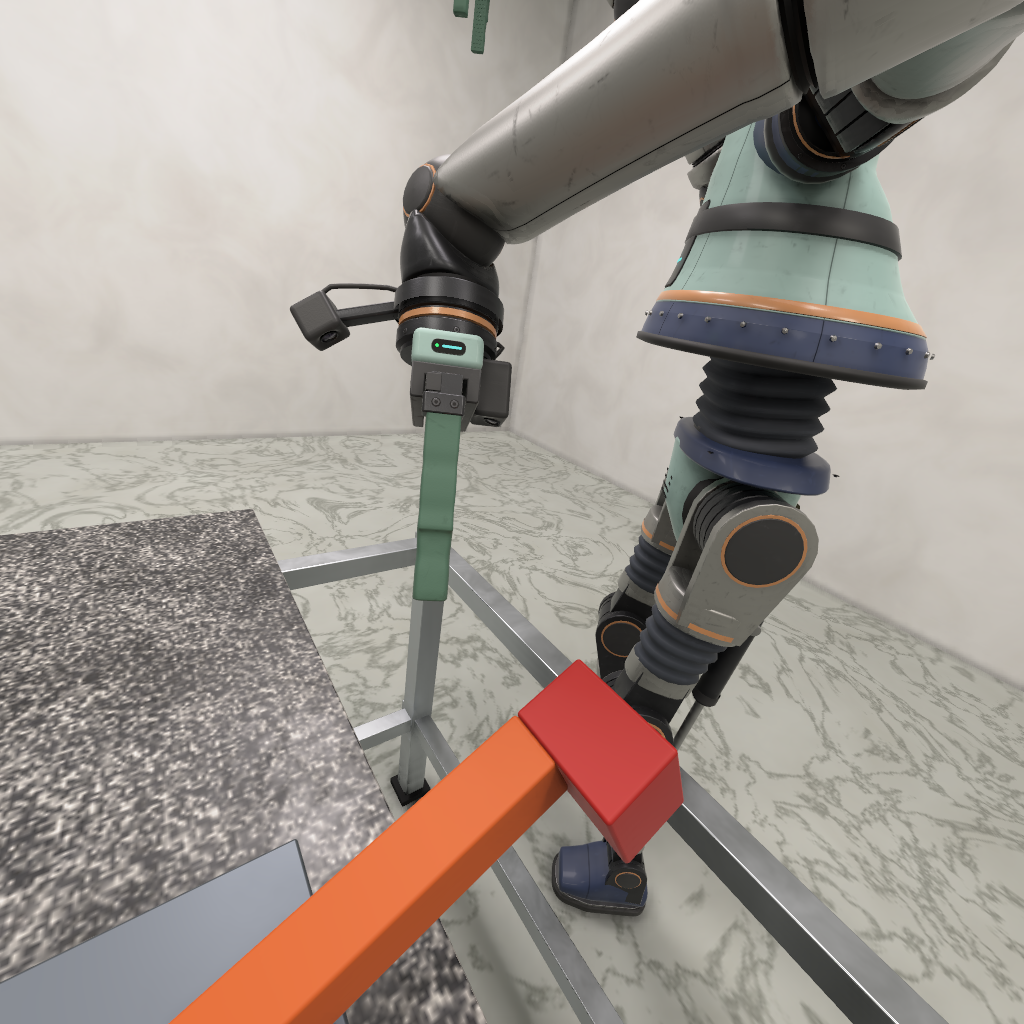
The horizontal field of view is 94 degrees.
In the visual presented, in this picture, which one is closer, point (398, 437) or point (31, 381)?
point (31, 381)

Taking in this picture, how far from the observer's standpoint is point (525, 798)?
0.637ft

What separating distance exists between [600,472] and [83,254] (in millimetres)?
3120

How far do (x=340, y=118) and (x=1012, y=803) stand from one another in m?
4.083

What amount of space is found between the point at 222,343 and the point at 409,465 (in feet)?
4.203

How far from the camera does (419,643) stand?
35.26 inches

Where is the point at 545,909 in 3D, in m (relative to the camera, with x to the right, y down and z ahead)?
(0.050, 0.593, 0.706)

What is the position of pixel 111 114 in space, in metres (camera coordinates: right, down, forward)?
(-1.851, -1.837, 2.189)

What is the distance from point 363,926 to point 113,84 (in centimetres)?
338.0

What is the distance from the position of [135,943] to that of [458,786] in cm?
16.6

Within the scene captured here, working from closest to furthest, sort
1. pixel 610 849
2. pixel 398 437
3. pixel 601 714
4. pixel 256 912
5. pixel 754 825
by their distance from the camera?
pixel 601 714, pixel 256 912, pixel 610 849, pixel 754 825, pixel 398 437

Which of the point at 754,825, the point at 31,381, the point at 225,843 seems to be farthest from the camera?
the point at 31,381

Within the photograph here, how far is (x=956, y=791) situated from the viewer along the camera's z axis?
1.332 metres

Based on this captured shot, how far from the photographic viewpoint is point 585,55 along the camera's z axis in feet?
0.694

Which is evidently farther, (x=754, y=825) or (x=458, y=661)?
(x=458, y=661)

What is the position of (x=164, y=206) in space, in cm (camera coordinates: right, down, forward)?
(-177.1, -155.7, 241.5)

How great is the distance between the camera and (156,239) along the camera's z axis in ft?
8.031

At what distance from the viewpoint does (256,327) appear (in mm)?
2857

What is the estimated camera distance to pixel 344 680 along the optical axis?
4.473 feet

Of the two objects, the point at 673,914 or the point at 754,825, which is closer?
the point at 673,914

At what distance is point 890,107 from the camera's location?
0.333 meters

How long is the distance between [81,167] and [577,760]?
130.87 inches

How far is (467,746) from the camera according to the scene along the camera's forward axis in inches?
48.25
